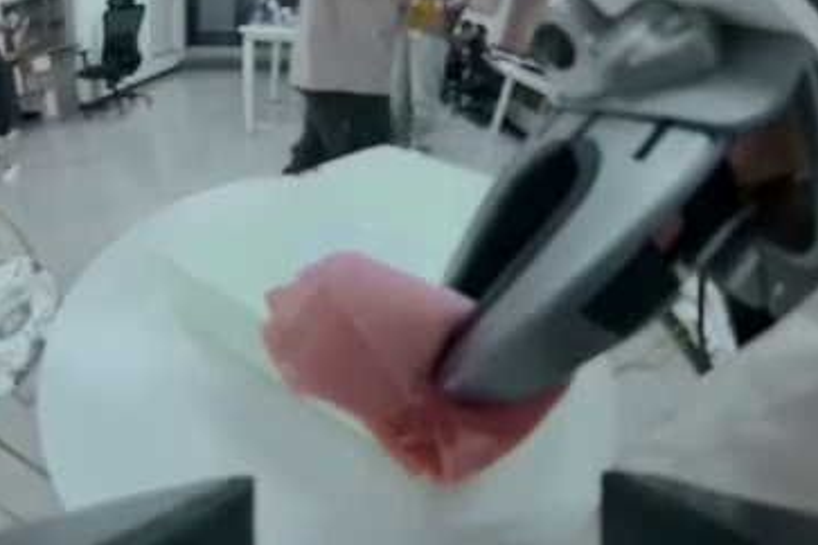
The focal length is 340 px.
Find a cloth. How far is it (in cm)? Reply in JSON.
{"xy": [370, 359], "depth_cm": 10.8}
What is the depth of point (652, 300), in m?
0.09
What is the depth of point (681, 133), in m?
0.07
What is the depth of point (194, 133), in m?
2.02
